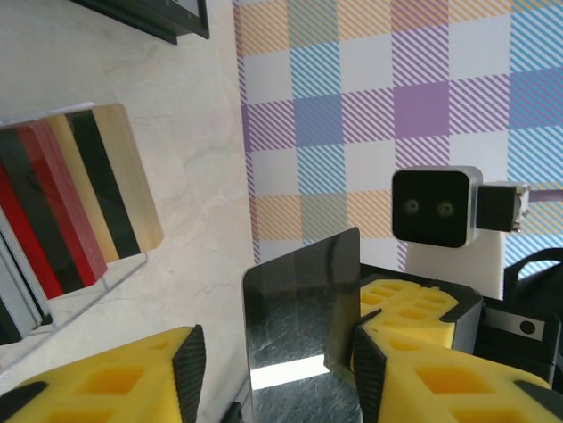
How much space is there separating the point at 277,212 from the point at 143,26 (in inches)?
16.43

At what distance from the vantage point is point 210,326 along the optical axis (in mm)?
455

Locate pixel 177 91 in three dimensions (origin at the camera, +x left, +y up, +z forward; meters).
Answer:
(0.118, 0.136, 0.394)

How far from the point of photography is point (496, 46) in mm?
555

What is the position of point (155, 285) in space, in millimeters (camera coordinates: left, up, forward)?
(124, -72, 341)

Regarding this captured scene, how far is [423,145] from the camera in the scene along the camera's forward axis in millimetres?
604

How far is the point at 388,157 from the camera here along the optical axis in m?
0.620

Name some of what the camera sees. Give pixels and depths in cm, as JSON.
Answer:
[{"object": "dark card", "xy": [304, 310], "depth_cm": 10.1}, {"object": "credit cards", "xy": [59, 212], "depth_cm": 16.7}]

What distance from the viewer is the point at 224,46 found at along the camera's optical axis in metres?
0.529

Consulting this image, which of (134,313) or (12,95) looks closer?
(12,95)

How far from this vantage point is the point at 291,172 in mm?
664

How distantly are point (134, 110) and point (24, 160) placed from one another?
0.179 metres

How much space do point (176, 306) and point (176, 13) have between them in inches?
11.42

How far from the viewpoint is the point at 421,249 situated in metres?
0.200

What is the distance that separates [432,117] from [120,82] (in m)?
0.494

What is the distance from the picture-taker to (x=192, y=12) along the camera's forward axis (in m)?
0.346

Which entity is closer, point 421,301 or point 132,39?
point 421,301

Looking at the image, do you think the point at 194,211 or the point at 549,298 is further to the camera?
the point at 194,211
